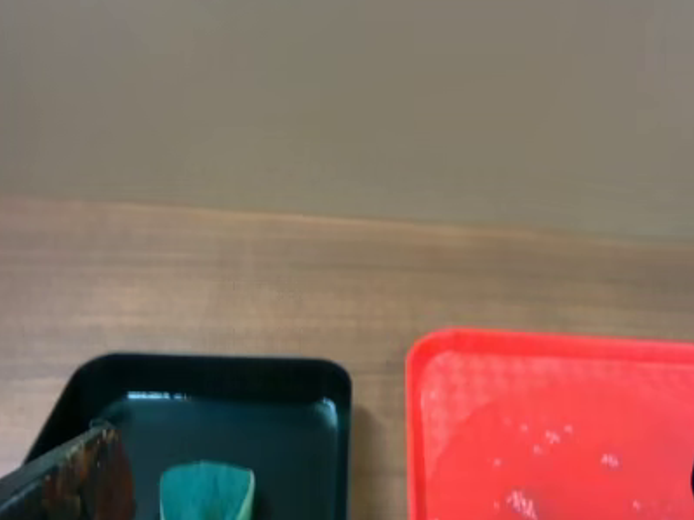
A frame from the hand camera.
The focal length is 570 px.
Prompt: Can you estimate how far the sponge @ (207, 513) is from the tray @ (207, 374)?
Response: Around 4.3 inches

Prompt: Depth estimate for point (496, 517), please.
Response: Around 13.8 inches

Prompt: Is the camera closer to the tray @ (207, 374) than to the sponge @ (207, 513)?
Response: No

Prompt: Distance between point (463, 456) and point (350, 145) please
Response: Around 13.3 inches

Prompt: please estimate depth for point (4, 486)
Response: Around 3.2 inches

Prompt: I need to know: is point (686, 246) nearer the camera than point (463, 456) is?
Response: No

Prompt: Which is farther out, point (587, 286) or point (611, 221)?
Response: Point (611, 221)

